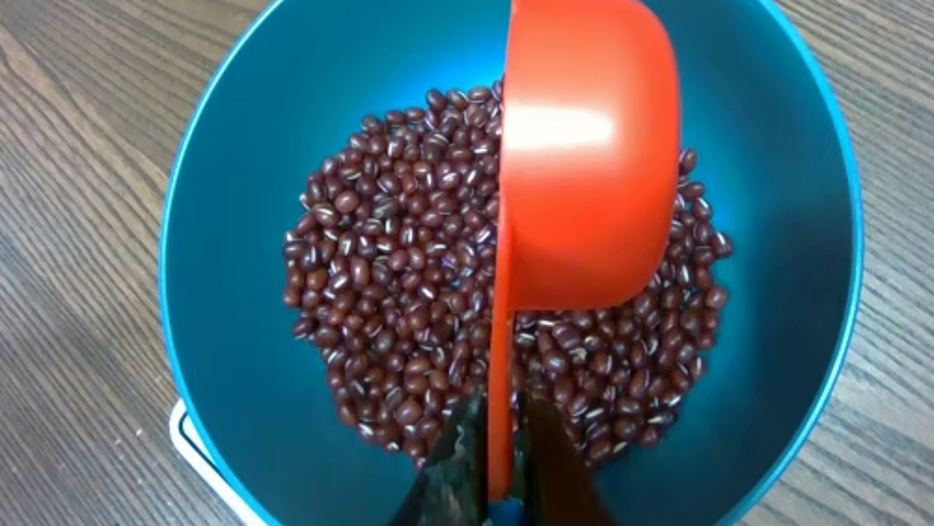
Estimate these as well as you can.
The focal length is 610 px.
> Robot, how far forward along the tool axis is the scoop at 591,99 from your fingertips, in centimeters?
2.1 cm from the fingertips.
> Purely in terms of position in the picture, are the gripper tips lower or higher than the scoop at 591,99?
The gripper tips are lower in the picture.
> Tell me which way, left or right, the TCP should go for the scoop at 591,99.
From what I can see, right.
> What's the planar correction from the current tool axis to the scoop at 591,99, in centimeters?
Move 1.1 cm to the right and 4.7 cm up.
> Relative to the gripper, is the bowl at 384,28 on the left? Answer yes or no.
Yes.
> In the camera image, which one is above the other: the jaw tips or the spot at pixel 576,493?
The jaw tips appear above the spot at pixel 576,493 in the camera image.
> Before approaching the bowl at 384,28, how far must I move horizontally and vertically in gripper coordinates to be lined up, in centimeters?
To center the bowl at 384,28 on the tool axis, the gripper moves 4.3 cm to the left and 4.3 cm up.
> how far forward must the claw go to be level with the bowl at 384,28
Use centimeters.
Something like 12.3 cm.
